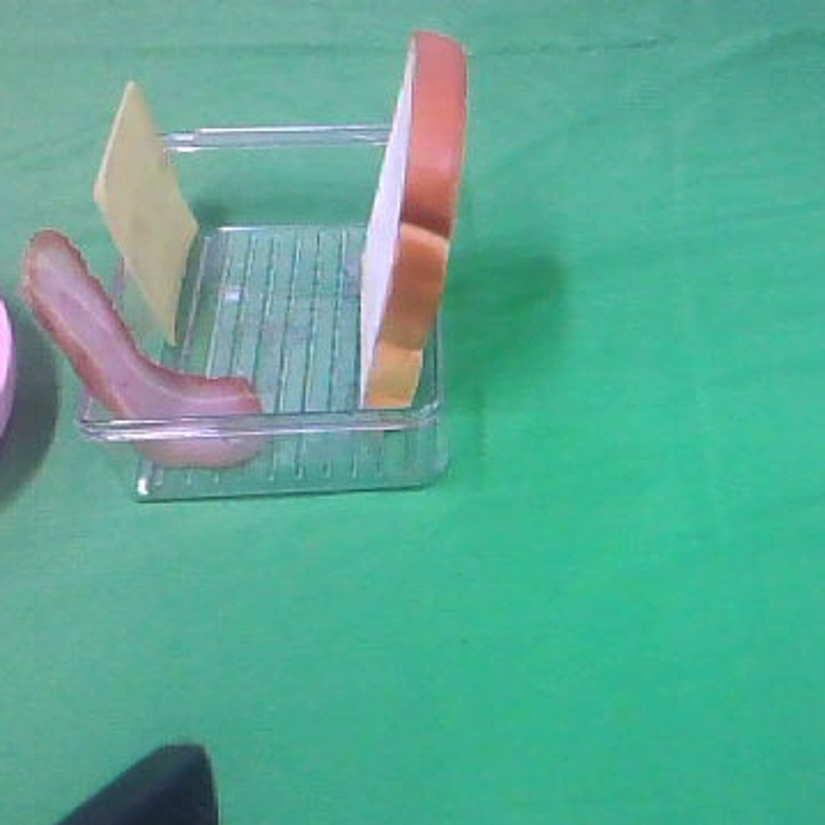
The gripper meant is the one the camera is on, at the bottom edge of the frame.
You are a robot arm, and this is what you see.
The gripper's vertical error to the bread slice, expressed in its own frame, is 0.023 metres up.
The sideways correction needed to align the end effector with the bread slice is 0.048 metres left.
The fingertips would draw even with the bread slice after a forward move of 0.311 metres.
